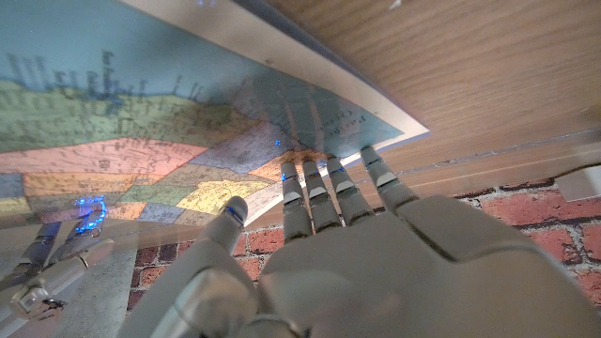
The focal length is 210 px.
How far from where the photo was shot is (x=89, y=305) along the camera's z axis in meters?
0.717
